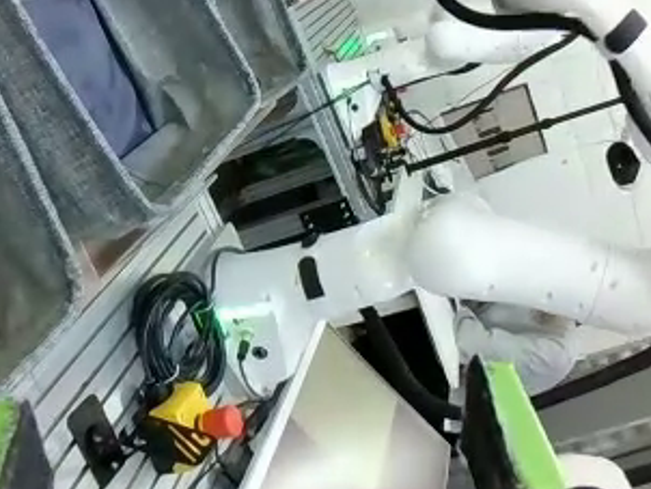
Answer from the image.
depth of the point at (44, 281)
It's about 447 millimetres away.
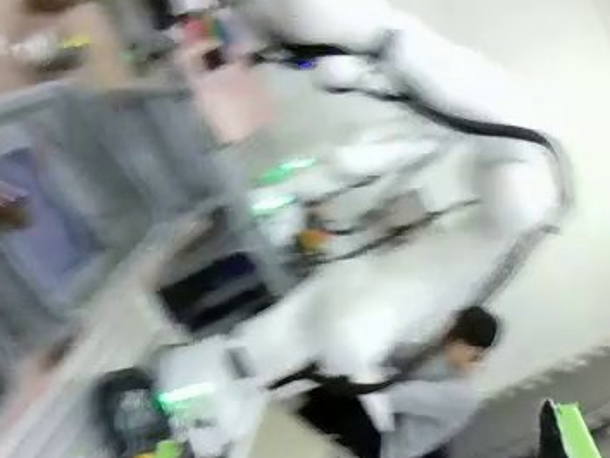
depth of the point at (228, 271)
It's about 2720 millimetres away.
